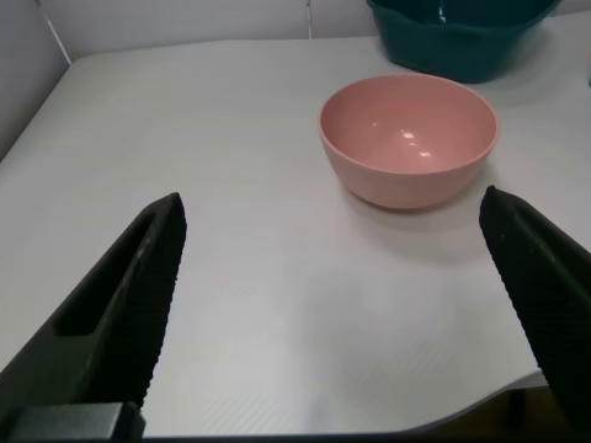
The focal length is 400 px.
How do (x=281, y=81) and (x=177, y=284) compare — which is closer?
(x=177, y=284)

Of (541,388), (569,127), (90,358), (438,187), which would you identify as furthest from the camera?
(569,127)

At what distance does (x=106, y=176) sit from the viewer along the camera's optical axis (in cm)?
43.6

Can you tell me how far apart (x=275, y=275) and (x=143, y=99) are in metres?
0.36

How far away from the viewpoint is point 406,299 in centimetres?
30.1

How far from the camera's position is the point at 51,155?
471 mm

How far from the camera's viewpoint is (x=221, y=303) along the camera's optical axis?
313 mm

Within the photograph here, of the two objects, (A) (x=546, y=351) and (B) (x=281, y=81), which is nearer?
(A) (x=546, y=351)

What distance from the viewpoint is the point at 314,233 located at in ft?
1.16

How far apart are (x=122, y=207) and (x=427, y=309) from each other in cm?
30.1

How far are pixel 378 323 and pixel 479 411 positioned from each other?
83mm

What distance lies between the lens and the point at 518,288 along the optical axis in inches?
3.91

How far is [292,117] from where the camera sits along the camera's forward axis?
0.48 meters

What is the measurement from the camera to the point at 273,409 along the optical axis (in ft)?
0.84

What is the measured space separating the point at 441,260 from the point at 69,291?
12.20 inches

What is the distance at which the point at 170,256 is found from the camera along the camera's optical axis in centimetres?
10.6

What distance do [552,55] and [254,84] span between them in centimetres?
41.4

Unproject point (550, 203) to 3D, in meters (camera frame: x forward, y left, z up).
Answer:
(0.356, -0.233, 0.016)

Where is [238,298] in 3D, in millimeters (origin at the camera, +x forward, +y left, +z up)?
(314, 45, -61)

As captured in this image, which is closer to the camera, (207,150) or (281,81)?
(207,150)

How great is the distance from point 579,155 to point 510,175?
8.2cm

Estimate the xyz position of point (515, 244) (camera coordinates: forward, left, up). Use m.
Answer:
(0.101, -0.056, -0.006)

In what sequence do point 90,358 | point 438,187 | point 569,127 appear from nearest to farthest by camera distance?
point 90,358, point 438,187, point 569,127
